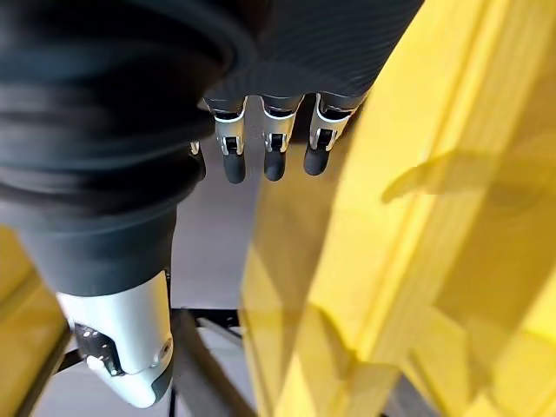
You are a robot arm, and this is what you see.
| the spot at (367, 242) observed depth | 16.1 cm |
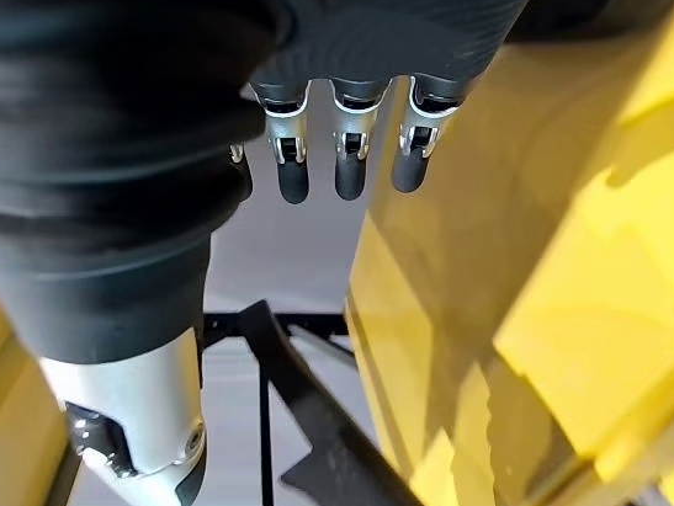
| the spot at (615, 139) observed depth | 12.8 cm |
